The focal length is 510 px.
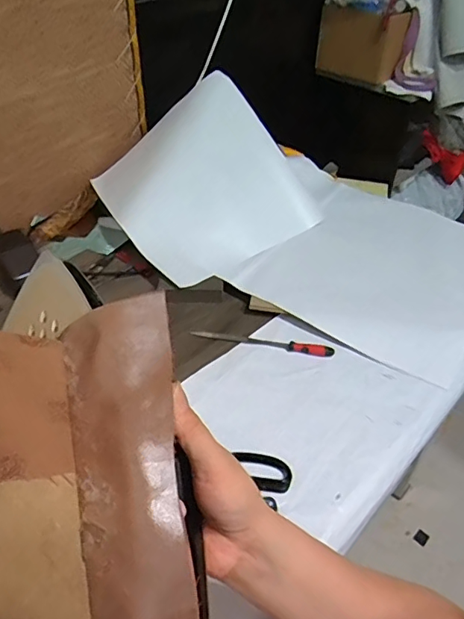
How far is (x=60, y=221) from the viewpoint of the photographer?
89.3cm

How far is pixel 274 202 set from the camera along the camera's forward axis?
33.73 inches

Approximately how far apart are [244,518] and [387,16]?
123.0 cm

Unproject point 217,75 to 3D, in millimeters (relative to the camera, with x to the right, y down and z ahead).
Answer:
(-27, -428, 922)

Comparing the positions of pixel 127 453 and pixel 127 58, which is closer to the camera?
pixel 127 453

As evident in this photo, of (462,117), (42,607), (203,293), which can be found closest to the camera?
(42,607)

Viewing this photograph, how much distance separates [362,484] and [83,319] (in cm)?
41.2

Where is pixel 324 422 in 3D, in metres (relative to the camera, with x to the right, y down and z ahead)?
(0.110, 0.135, 0.604)

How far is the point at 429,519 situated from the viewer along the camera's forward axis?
1.256 metres

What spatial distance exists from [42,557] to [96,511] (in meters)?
0.027

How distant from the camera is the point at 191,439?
318 millimetres

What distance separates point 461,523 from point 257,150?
40.57 inches

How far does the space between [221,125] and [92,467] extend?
0.741 meters

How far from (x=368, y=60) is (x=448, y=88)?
22.8 cm

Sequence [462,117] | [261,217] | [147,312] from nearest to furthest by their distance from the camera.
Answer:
1. [147,312]
2. [261,217]
3. [462,117]

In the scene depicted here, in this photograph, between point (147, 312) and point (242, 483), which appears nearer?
point (147, 312)

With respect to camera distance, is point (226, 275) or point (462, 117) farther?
point (462, 117)

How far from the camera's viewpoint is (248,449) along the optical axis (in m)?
0.567

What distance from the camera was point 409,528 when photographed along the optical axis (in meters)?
1.243

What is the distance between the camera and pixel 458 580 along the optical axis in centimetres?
117.1

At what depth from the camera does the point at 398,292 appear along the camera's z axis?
0.775 metres

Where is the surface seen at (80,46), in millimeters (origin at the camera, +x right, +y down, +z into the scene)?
(-248, -431, 824)

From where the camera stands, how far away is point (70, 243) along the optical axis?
86.3 cm
